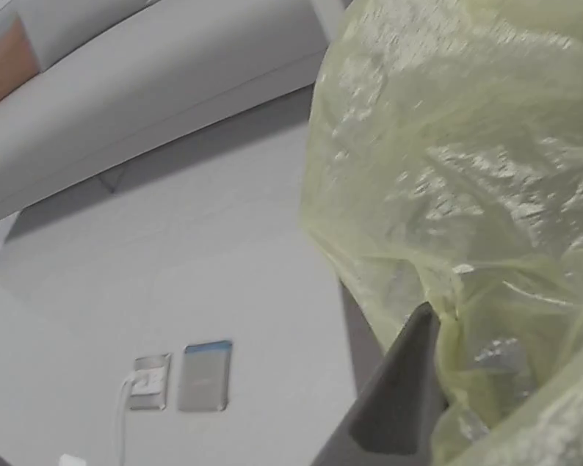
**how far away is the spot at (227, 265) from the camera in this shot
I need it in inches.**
36.6 inches

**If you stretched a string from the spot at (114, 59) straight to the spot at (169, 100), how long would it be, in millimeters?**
213 millimeters

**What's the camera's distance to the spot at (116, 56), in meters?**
1.023 meters

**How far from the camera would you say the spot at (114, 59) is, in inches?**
40.2 inches

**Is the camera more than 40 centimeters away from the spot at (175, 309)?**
yes

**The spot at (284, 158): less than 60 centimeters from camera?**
no

